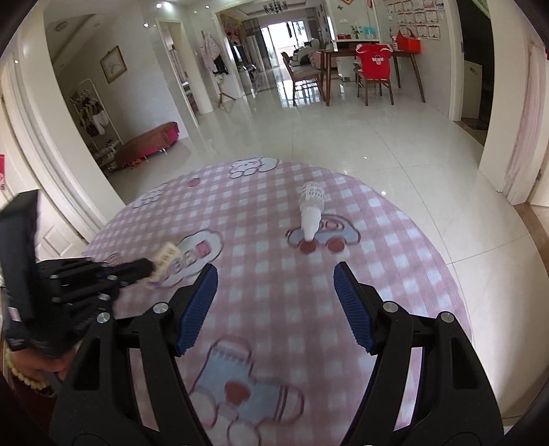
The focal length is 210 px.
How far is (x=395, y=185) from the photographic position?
1.221m

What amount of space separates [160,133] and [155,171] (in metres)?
0.656

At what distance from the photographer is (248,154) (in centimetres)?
193.5

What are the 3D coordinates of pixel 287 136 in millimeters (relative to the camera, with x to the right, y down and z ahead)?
(120, -762, 2020)

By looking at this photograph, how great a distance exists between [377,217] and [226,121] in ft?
10.372

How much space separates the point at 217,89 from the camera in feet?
12.260

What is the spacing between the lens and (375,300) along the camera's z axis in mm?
80

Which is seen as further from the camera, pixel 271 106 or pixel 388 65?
pixel 271 106

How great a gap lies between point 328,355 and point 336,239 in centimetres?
10.3

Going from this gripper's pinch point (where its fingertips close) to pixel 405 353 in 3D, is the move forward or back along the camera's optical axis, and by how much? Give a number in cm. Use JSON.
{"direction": "back", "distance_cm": 8.1}

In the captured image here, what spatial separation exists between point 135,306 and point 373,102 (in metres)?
3.050

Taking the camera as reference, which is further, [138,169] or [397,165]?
[138,169]

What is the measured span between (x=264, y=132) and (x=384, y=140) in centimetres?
127.1

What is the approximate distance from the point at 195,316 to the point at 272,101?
359.2 cm

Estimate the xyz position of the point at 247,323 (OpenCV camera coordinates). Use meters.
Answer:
(-0.023, 0.089, 0.154)

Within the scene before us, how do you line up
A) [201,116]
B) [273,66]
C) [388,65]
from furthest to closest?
[273,66], [201,116], [388,65]

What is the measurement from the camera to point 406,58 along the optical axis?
6.795 ft

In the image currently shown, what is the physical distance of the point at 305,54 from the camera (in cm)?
382.3

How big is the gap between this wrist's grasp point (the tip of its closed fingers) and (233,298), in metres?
0.070

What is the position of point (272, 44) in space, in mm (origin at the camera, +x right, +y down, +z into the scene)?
(-72, -4055, 3918)

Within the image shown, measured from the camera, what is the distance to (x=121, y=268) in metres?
0.156

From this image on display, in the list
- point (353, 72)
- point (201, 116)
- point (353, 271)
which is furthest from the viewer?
point (201, 116)

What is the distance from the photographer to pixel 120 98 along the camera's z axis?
2351 millimetres

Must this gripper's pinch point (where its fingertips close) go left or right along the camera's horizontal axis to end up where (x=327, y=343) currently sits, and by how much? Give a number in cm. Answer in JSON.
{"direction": "right", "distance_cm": 3.6}

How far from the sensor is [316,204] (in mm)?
214

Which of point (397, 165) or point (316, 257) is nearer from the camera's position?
point (316, 257)

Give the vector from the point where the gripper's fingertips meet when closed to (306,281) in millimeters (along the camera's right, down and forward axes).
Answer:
(25, 20, 39)
